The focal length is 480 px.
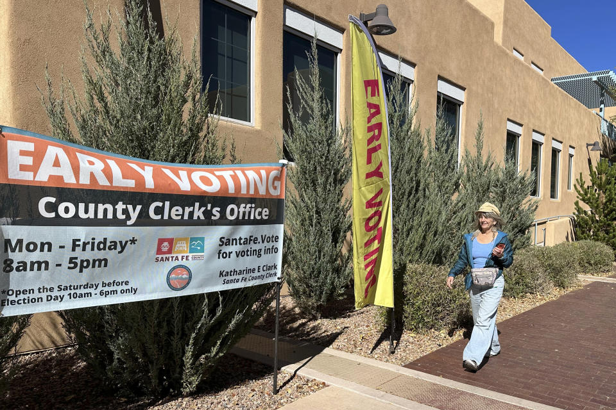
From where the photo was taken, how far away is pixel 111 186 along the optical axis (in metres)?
3.16

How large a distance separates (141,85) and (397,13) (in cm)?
875

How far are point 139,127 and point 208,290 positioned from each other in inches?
56.4

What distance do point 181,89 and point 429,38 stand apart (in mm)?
9945

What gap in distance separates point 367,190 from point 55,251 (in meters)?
3.03

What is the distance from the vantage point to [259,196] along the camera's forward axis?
4.05 metres

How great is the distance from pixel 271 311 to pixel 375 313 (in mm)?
1662

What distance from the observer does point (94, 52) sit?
3.97 meters

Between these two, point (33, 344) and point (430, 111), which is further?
point (430, 111)

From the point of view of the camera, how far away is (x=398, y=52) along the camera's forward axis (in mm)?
11055

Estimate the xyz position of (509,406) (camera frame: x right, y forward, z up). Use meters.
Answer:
(1.75, 4.12, -1.75)

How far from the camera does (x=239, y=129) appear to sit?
766 centimetres

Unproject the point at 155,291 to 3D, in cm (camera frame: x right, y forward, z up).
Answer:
(-109, 340, -62)

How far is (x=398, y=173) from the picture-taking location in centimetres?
796

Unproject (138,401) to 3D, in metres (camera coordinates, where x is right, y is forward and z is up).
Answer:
(-1.43, 4.01, -1.66)

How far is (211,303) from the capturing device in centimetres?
403

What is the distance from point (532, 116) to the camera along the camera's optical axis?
61.9ft

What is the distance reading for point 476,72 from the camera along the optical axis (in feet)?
48.0

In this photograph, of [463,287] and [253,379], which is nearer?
[253,379]

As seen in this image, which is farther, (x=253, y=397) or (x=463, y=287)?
(x=463, y=287)

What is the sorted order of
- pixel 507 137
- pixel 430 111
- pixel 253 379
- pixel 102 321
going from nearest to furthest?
1. pixel 102 321
2. pixel 253 379
3. pixel 430 111
4. pixel 507 137

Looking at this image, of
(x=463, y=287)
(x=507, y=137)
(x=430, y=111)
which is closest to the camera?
(x=463, y=287)

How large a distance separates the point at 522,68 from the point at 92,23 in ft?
56.8
